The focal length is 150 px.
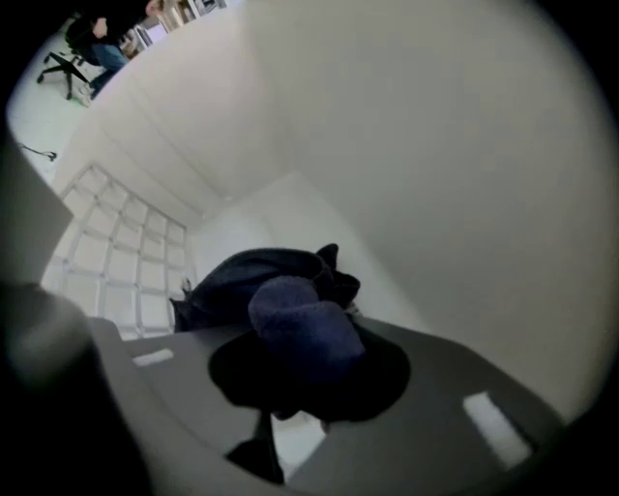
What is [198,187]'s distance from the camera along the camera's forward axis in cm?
14.2

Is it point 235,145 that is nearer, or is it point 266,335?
point 266,335

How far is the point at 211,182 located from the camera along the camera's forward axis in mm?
147

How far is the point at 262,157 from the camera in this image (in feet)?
0.505

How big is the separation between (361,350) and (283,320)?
50 mm

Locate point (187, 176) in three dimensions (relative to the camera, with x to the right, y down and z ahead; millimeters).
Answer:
(-138, -73, 125)

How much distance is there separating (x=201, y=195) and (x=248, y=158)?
0.074 m

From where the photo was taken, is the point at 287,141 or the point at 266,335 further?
the point at 287,141

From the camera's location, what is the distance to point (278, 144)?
149 millimetres

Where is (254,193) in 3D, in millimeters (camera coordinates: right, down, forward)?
(-69, -60, 168)

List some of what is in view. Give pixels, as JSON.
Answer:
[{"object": "dark blue cloth", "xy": [290, 305]}, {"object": "white back wall", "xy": [406, 174]}]

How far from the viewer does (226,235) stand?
155mm

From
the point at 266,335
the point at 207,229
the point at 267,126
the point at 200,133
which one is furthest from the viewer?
the point at 207,229

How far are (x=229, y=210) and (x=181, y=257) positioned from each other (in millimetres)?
93

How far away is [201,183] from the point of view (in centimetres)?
14.1

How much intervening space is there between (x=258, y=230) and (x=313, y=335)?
0.114 metres

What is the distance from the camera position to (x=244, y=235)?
0.489ft

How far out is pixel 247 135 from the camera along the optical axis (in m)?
0.127
